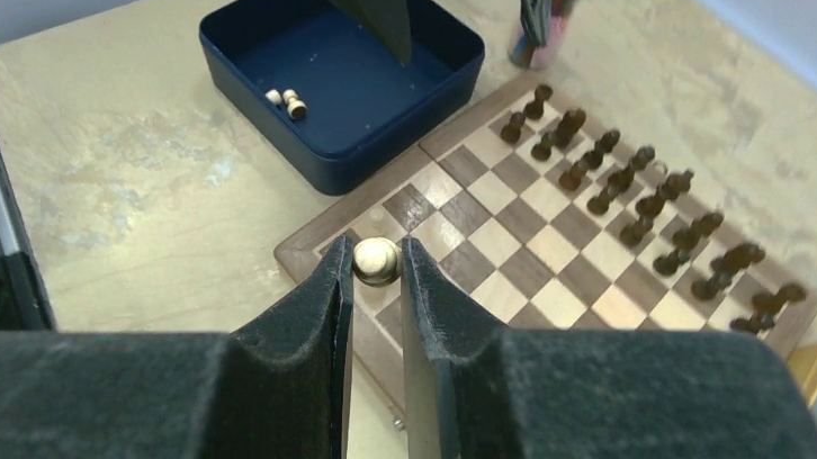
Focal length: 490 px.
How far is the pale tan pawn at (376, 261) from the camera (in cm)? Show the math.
Physical size ≈ 1.4 cm
Edge pixels: (376, 237), (376, 286)
Apparent size = 286 − 237 = 49 px
Distance from the camera = focal length × physical size / apparent size = 490 × 1.4 / 49 = 14.0 cm
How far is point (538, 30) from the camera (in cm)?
23.9
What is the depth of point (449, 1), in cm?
52.4
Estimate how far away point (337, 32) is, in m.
0.488
